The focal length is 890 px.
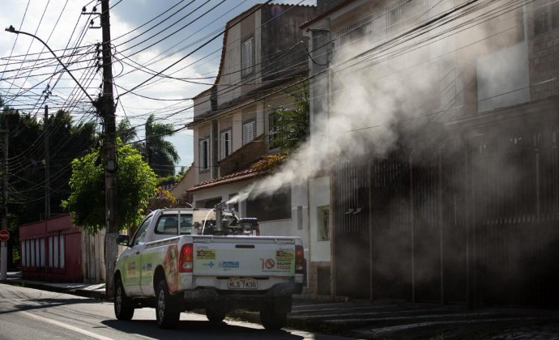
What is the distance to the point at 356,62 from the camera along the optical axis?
22172 mm

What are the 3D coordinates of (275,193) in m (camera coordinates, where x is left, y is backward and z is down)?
(0.14, -26.98, 0.70)

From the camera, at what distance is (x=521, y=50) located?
16594 mm

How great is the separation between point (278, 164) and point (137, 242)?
8715mm

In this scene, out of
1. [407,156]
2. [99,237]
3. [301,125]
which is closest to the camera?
[407,156]

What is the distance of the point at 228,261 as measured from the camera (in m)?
13.8

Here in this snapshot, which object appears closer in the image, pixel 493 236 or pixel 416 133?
pixel 493 236

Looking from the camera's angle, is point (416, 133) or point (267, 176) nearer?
point (416, 133)

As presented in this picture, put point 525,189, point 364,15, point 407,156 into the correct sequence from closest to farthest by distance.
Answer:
1. point 525,189
2. point 407,156
3. point 364,15

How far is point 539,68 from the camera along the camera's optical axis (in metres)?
16.1

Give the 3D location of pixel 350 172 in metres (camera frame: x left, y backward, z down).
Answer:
(-1.70, -21.31, 0.05)

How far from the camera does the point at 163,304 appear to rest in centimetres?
1431

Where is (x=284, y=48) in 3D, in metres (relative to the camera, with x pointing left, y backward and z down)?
(-0.21, -35.84, -4.92)

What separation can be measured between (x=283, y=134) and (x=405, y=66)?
7707 millimetres

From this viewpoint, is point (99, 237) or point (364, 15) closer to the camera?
point (364, 15)

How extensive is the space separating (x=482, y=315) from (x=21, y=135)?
177ft

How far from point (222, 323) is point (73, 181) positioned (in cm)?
1684

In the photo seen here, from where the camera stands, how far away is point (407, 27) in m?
20.4

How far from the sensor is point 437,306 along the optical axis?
1747cm

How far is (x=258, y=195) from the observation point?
93.1 ft

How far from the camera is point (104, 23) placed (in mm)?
27266

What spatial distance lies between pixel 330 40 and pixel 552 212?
10301 mm

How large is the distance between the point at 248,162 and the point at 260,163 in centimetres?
792
